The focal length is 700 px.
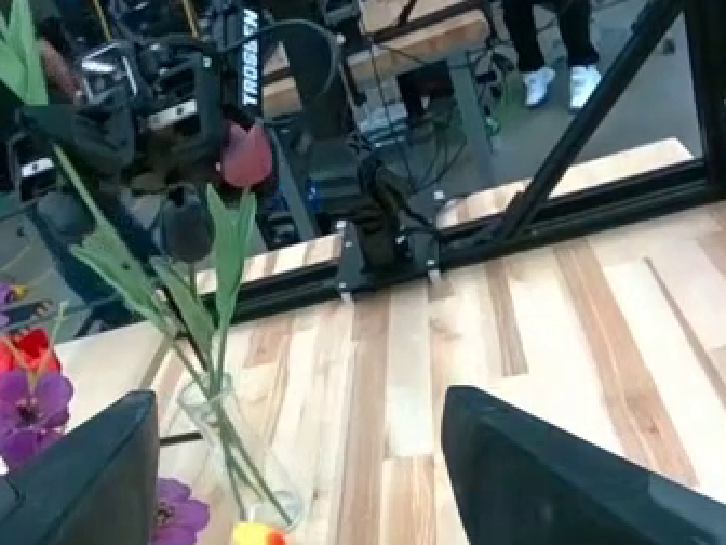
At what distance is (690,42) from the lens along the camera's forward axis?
2.376 feet

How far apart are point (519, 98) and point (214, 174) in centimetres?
305.3

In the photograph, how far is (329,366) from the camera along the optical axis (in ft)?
2.463

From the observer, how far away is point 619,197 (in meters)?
0.828

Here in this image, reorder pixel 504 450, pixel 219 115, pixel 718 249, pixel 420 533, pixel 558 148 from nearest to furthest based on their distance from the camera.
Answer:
pixel 504 450, pixel 219 115, pixel 420 533, pixel 718 249, pixel 558 148

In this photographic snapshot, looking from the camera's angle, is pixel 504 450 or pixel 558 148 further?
pixel 558 148

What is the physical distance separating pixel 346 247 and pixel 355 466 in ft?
1.257

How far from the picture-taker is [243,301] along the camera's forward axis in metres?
0.916

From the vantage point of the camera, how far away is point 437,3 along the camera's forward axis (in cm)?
209.8

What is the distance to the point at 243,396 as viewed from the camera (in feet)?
2.462

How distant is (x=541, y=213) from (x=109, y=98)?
53.7cm

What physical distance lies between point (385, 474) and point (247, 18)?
0.427m

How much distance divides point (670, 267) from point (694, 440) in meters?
0.227

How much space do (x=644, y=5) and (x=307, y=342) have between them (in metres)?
0.474

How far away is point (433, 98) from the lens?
320.3 cm

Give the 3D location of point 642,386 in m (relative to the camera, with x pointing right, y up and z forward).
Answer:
(0.218, -0.091, 0.595)

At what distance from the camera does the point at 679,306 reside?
0.666 m

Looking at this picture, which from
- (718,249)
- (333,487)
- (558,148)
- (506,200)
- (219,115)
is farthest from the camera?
(506,200)

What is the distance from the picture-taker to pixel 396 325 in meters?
0.781

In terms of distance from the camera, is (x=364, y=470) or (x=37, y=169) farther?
(x=364, y=470)

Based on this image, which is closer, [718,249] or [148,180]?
[148,180]

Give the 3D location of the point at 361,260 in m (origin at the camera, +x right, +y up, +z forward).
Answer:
(-0.005, 0.014, 0.888)

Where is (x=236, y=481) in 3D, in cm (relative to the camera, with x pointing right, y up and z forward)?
(-10.2, -16.7, 54.8)
